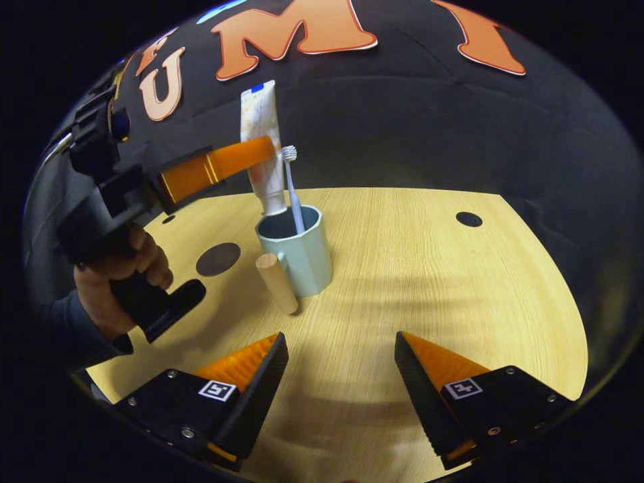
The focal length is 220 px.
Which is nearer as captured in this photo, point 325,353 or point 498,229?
point 325,353

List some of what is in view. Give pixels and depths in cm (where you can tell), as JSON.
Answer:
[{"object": "toothbrush", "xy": [291, 188]}, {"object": "coaster", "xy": [218, 259], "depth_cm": 36.5}, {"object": "cup", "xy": [298, 251], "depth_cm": 22.1}, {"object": "toothpaste", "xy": [259, 114]}]

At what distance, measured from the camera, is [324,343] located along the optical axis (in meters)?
0.201

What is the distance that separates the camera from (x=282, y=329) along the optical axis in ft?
0.735

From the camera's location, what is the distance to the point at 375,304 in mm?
231

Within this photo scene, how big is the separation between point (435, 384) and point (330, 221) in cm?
35.3

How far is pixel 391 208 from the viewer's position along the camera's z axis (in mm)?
403

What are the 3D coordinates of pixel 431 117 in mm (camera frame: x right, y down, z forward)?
(200, -271, 306)

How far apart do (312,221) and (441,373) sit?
227 mm

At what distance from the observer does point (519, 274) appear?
208mm

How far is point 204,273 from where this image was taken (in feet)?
1.102

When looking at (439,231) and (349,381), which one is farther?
(439,231)

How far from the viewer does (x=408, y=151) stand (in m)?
0.382

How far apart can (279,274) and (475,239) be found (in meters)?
0.305

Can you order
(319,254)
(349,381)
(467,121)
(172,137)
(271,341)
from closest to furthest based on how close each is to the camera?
(271,341) → (349,381) → (319,254) → (467,121) → (172,137)

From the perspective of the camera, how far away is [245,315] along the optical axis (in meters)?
0.249

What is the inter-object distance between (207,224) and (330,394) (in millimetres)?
505

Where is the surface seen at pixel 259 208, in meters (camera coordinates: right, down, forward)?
(-0.152, -0.090, 0.509)
